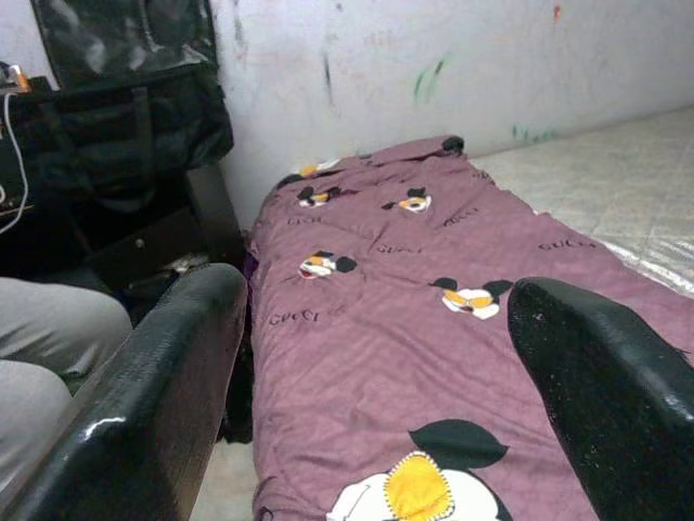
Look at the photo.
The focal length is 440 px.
hey which is further back, the spot at pixel column 650, row 256 or the spot at pixel column 175, row 339
For the spot at pixel column 650, row 256 versus the spot at pixel column 175, row 339, the deeper object is the spot at pixel column 650, row 256.
What depth would a depth sensor at the camera report for the spot at pixel column 595, row 460?
The distance between the lens and the spot at pixel column 595, row 460 is 0.072 m.
Is the spot at pixel column 176, row 137 more than 2 m from where the picture was taken? Answer yes or no.
no
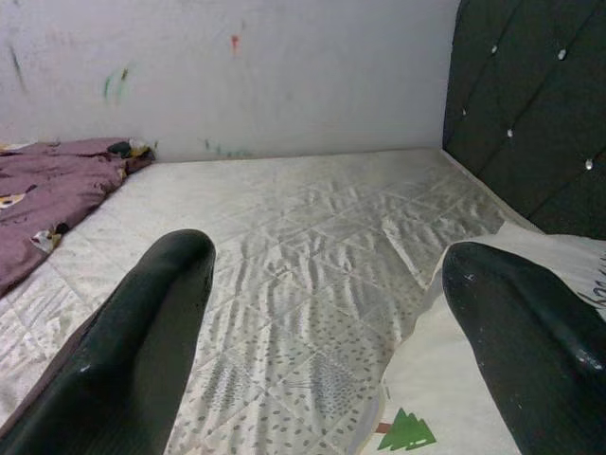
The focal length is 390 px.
hey which is further back, the spot at pixel column 545, row 149 or the spot at pixel column 229, row 429
For the spot at pixel column 545, row 149 versus the spot at pixel column 229, row 429, the deeper object is the spot at pixel column 545, row 149.
What depth would a depth sensor at the camera report for the spot at pixel column 208, row 184?
The distance between the lens and the spot at pixel column 208, row 184 is 1.201 m.
Is the spot at pixel column 210, row 273 more than 0.08 m from where the picture was taken? Answer yes or no.
yes
